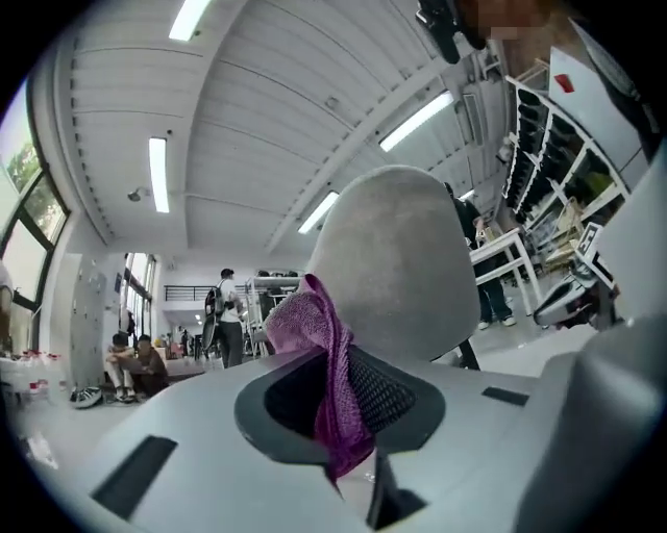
<question>Need depth of the point at (x=460, y=177) from the camera.</question>
<answer>9.9 ft</answer>
<question>distance from camera to the point at (x=349, y=154)?</question>
<answer>6.7 ft</answer>
<question>Is the point at (x=228, y=245) more remote from the camera than the point at (x=359, y=165)?</question>
<answer>yep</answer>
<question>What is the direct line distance between the point at (x=359, y=165) and the point at (x=460, y=177)?</question>
<answer>9.5 ft</answer>
